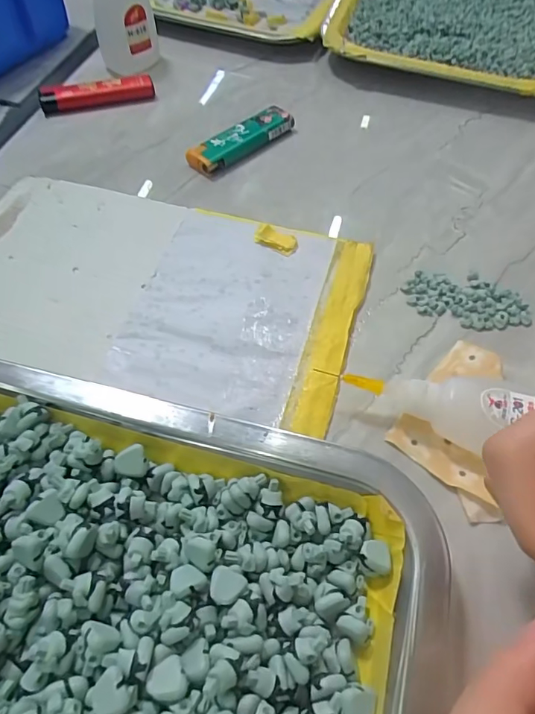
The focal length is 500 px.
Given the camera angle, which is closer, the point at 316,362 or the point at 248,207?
the point at 316,362

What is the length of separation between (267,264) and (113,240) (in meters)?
0.089

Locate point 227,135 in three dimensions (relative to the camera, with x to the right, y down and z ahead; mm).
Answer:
(-26, -146, 326)

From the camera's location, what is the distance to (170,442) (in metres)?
0.200

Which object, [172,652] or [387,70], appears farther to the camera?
[387,70]

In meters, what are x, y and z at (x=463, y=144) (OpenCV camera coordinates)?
(0.136, -0.147, 0.345)

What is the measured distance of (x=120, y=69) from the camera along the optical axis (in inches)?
15.36

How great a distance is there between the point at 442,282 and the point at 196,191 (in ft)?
0.519

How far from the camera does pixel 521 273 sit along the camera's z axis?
0.913 ft

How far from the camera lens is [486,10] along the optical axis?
0.441m

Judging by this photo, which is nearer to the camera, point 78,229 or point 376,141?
point 78,229

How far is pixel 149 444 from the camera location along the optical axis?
0.201 meters

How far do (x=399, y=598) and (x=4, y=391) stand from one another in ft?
0.574

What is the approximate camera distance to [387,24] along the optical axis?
0.420 m

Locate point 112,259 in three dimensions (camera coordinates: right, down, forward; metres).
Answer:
(-0.084, -0.053, 0.271)

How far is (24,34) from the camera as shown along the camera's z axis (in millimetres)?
384

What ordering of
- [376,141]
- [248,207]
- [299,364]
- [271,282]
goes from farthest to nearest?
1. [376,141]
2. [248,207]
3. [271,282]
4. [299,364]

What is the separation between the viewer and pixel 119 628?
162mm

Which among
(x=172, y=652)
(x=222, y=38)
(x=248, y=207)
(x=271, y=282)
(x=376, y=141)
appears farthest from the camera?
(x=222, y=38)

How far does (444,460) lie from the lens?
8.36 inches

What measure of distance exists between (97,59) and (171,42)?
67 mm

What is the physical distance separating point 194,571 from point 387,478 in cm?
7.8

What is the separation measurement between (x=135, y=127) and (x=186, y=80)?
6.9 centimetres
